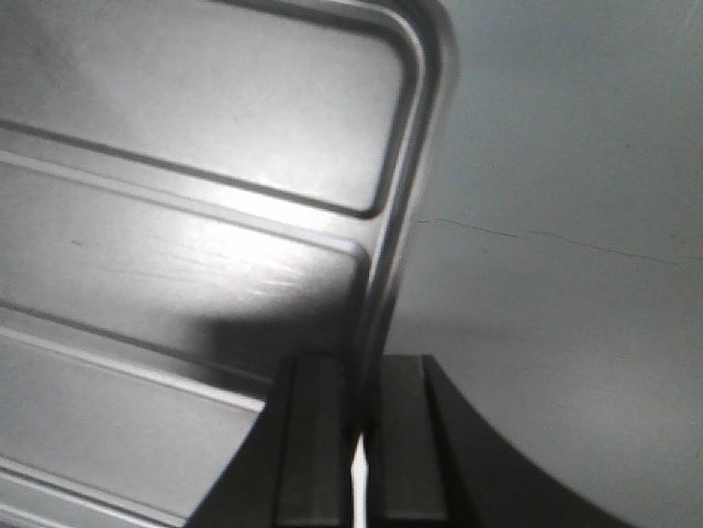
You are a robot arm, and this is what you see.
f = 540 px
Which sits further from the lens, the spot at pixel (x=78, y=331) or the spot at pixel (x=316, y=145)?
Answer:
The spot at pixel (x=78, y=331), I'd say.
How far is the spot at pixel (x=30, y=151) from me, looking through this camera in millimeters?
Answer:
That's 130 millimetres.
Estimate depth: the spot at pixel (x=270, y=381). [millimeters]
Answer:
Roughly 134 millimetres.
Guess how far the spot at pixel (x=292, y=205) is from the lens. [millimeters]
Answer:
120 millimetres or so.
For this image, determine the depth of the spot at pixel (x=171, y=336). [millimeters]
Answer:
It's roughly 135 millimetres from the lens.
Distance between the spot at pixel (x=171, y=336) and the spot at pixel (x=270, y=381) please
[millimeters]
Answer:
I get 27 millimetres.
Camera-to-spot at pixel (x=89, y=76) range in millimeters?
Answer:
Its depth is about 124 millimetres.
